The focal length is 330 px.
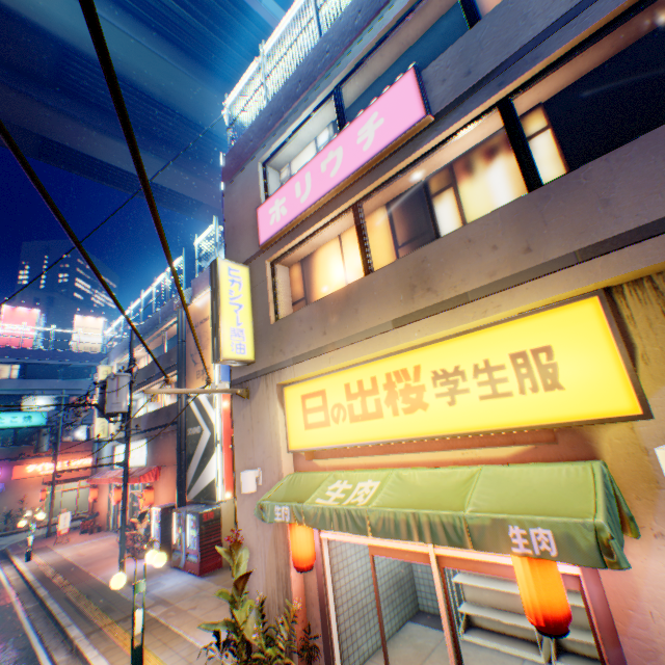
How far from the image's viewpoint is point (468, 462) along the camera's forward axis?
179 inches

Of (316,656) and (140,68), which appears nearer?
(316,656)

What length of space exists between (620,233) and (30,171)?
500 cm

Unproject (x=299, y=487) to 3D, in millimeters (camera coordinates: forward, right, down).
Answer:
(6082, -599, 2841)

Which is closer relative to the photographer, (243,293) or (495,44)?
(495,44)

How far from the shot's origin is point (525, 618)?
6.15 meters

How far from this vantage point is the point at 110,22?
15938mm

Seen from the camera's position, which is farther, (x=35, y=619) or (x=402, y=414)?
(x=35, y=619)

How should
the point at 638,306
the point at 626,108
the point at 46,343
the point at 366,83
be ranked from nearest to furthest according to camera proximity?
the point at 638,306 → the point at 626,108 → the point at 366,83 → the point at 46,343

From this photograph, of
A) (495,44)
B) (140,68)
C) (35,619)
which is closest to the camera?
(495,44)

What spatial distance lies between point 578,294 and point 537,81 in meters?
2.95

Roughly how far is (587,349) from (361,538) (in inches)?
176

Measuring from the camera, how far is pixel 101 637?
851 cm

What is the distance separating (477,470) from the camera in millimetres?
4199

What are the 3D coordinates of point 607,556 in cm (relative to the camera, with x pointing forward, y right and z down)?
(272, 225, 183)

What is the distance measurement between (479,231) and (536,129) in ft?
5.96

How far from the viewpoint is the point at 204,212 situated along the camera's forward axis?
31578 millimetres

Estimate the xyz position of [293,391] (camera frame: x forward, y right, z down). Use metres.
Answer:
(6.99, -0.82, 1.23)

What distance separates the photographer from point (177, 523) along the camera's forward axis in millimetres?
13680

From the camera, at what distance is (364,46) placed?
6629 mm

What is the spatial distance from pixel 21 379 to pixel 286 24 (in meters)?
37.7

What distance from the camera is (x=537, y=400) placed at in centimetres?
395

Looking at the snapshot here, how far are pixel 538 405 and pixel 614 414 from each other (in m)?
0.69
